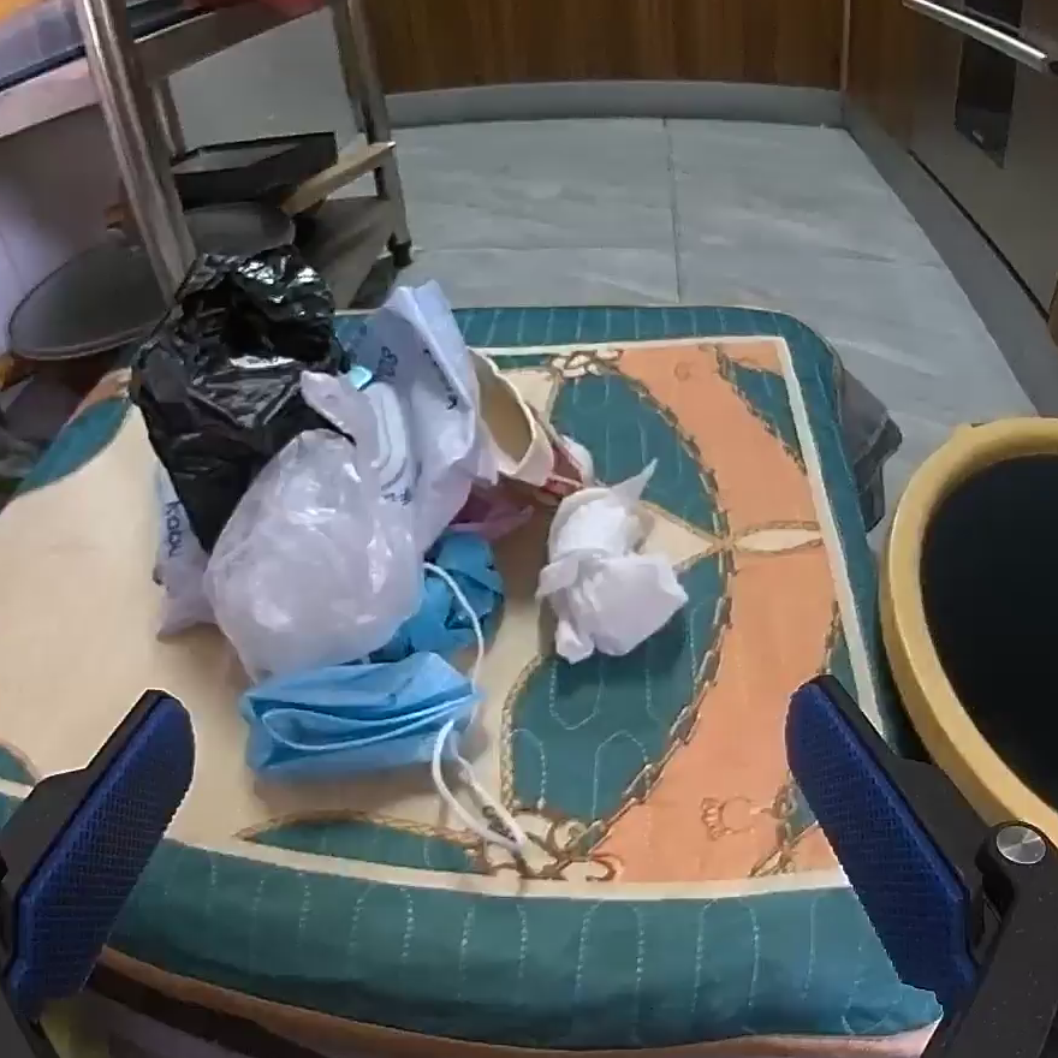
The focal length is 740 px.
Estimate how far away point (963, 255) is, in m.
0.896
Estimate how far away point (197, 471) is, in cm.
28.1
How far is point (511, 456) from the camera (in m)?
0.306
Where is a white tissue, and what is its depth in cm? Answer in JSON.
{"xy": [608, 590], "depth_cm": 27.8}
